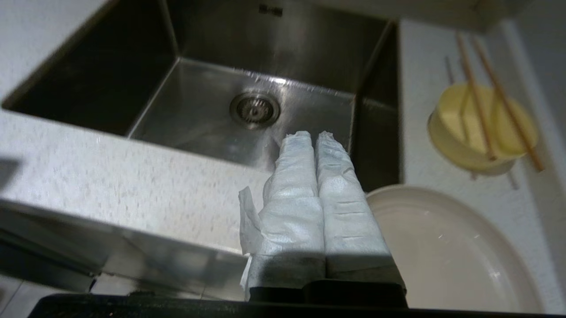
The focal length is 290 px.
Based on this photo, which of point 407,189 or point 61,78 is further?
point 61,78

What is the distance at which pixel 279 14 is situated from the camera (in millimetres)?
583

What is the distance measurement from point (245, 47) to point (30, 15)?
37.6cm

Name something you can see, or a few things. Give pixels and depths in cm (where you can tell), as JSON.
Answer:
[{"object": "speckled off-white stone counter", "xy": [111, 176], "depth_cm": 30.6}, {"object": "wide cream-white round plate", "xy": [446, 251], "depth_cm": 28.4}, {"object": "pale yellow round bowl", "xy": [482, 128]}]

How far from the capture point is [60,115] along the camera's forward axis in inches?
16.85

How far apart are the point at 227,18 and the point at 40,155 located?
45.0 centimetres

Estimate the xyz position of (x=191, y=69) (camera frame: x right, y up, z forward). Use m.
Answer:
(-0.231, 0.224, 0.708)

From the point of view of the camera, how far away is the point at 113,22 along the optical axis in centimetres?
49.6

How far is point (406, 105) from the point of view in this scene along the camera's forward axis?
424mm

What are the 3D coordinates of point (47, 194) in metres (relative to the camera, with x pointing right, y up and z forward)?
(-0.242, -0.036, 0.289)

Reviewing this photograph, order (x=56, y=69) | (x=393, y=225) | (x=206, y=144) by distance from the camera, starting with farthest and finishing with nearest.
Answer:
1. (x=206, y=144)
2. (x=56, y=69)
3. (x=393, y=225)

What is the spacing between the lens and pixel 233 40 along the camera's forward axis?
0.653m

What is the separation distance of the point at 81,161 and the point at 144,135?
0.966 ft

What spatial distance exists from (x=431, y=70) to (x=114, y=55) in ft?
1.834

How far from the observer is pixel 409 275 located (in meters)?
0.270

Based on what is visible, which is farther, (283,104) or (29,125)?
(283,104)

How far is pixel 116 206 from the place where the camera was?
11.39 inches

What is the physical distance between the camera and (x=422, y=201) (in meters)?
0.304
